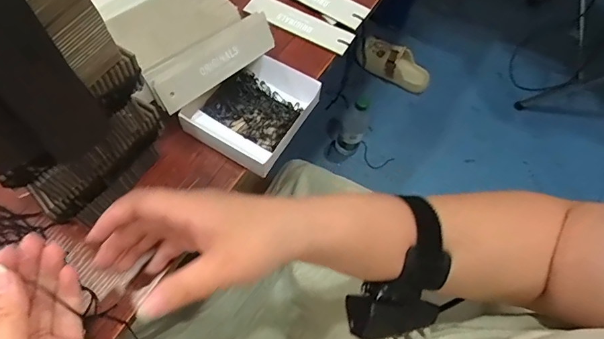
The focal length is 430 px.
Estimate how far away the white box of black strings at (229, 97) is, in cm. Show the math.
Endpoints: (281, 62), (218, 152)
Physical size ~ 10.6 cm
Size in pixels = sqrt((281 - 218)**2 + (152 - 62)**2) = 110 px
Depth = focal length * physical size / size in pixels = 430 * 10.6 / 110 = 41.4 cm
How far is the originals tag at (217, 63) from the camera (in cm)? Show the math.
Endpoints: (154, 96), (269, 25)
Physical size ~ 12.6 cm
Size in pixels = sqrt((269 - 154)**2 + (96 - 25)**2) = 135 px
Depth = focal length * physical size / size in pixels = 430 * 12.6 / 135 = 40.1 cm
